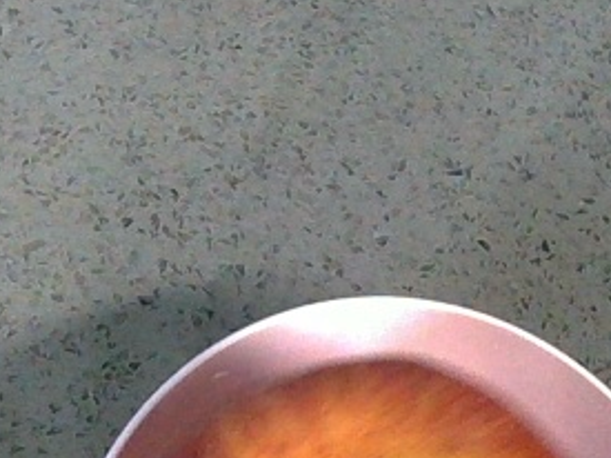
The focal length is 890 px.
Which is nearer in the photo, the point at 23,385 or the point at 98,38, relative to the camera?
the point at 23,385

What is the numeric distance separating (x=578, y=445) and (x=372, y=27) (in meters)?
0.154

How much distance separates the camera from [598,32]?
0.283 meters

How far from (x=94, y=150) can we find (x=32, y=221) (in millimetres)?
25

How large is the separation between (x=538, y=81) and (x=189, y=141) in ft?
0.350

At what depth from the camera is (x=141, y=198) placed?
0.216m

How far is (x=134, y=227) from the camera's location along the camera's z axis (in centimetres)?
21.2

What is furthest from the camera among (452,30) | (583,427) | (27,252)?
(452,30)

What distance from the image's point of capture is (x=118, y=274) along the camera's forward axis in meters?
0.205

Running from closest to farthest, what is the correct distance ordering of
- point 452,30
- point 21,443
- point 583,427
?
point 583,427 → point 21,443 → point 452,30

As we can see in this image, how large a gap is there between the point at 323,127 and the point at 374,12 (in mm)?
47

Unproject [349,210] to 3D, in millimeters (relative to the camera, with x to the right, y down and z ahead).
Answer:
(11, -4, 227)

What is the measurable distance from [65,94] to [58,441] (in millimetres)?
90

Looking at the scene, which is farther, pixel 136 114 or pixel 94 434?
pixel 136 114

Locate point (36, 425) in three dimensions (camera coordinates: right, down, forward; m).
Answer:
(-0.056, 0.041, 0.183)

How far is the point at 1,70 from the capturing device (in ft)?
0.744

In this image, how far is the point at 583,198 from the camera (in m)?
0.246

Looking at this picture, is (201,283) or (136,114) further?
(136,114)

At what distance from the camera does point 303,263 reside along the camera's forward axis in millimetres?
216

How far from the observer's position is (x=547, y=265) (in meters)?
0.231

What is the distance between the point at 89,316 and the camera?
198mm

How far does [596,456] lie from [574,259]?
0.340 ft

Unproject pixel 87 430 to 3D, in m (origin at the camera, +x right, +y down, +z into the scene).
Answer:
(-0.046, 0.042, 0.184)
